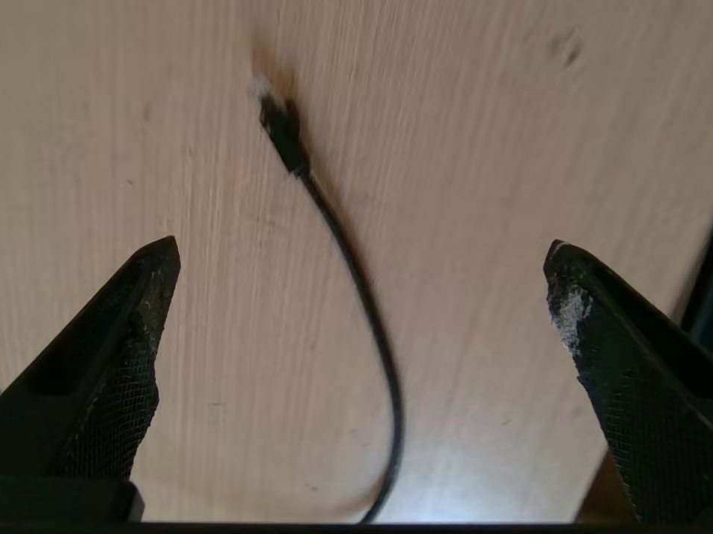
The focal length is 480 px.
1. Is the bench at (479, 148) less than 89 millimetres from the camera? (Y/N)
N
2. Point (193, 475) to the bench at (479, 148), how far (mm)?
266
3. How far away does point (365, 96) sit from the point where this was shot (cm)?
21.2
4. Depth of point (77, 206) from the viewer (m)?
0.261
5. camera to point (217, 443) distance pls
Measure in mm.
295
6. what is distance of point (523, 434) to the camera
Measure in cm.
25.6
